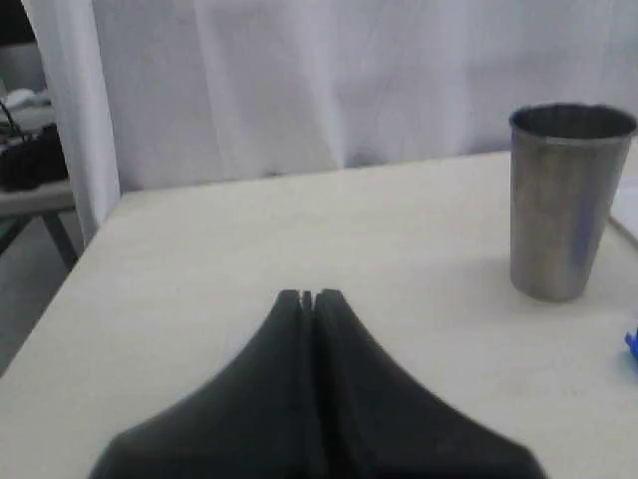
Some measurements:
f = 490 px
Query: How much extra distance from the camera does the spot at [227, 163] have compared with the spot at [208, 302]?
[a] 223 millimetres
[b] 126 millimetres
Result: [a] 223 millimetres
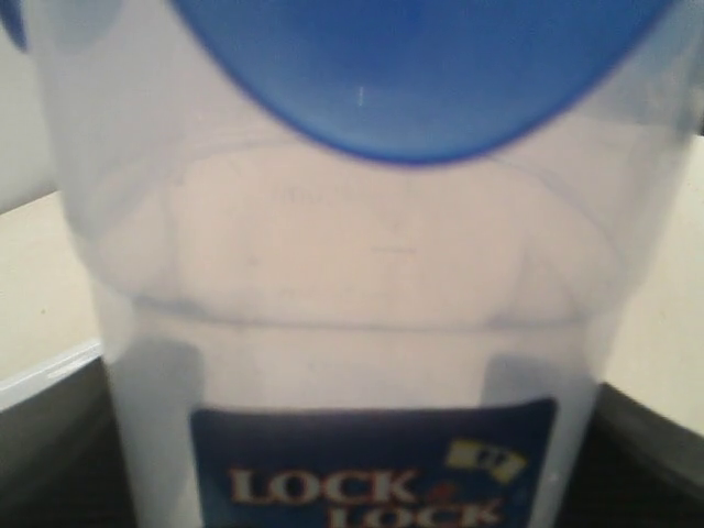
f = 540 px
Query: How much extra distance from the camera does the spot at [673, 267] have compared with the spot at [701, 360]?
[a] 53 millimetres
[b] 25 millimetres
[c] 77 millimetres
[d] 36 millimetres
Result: [c] 77 millimetres
